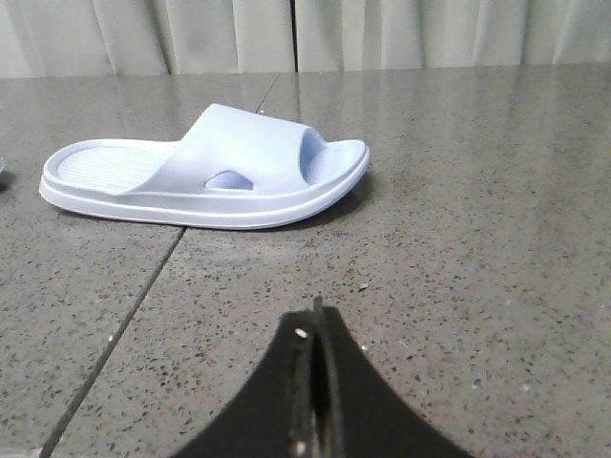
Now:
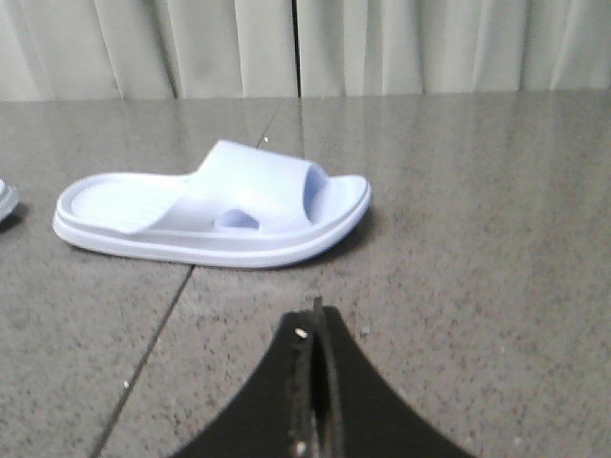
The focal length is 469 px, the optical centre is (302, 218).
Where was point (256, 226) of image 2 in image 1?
[250, 187]
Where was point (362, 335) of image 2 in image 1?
[360, 290]
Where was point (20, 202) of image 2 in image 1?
[6, 171]
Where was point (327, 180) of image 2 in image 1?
[325, 144]
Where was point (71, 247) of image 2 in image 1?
[58, 211]
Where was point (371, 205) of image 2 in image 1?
[370, 170]
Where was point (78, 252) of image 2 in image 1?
[65, 215]
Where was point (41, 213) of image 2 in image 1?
[29, 181]
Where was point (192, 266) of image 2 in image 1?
[183, 228]
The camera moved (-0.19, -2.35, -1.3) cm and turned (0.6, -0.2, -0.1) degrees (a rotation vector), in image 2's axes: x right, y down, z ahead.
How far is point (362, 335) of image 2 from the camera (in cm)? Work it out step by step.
Same point in image 1: (360, 290)
Lens distortion: small
Without the rotation = (360, 290) rotated by (-0.6, 0.2, 0.1) degrees = (362, 295)
Shift in y = 295 - 335 = -40 px
Pixels from centre = 295 - 218 = 77 px
Depth = (focal length · move down - pixels from centre · move ahead) / shift = (469 · (-2.35) - 77 · (-1.3)) / (-40) = (-1102.15 - (-100.1)) / (-40) = -1002.05 / (-40) = 25.1 cm
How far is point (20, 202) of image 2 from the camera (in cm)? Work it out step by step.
Same point in image 1: (6, 171)
Lens distortion: small
Without the rotation = (6, 171) rotated by (-0.6, 0.2, 0.1) degrees = (9, 176)
Shift in y = 176 - 202 = -26 px
Pixels from centre = 176 - 218 = -42 px
Depth = (focal length · move down - pixels from centre · move ahead) / shift = (469 · (-2.35) - (-42) · (-1.3)) / (-26) = (-1102.15 - 54.6) / (-26) = -1156.75 / (-26) = 44.5 cm
